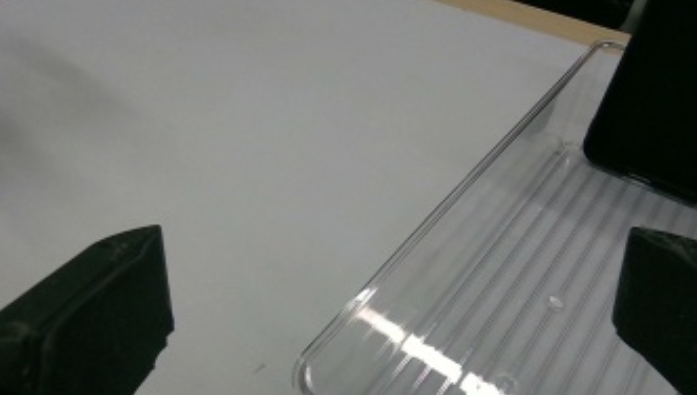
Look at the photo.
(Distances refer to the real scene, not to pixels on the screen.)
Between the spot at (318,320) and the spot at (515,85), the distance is 25.2 cm.
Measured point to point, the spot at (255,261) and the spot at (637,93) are 23.3 cm apart.
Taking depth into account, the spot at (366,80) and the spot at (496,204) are 15.8 cm apart.
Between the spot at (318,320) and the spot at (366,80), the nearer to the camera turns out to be the spot at (318,320).
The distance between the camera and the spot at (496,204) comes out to 27.4 cm.
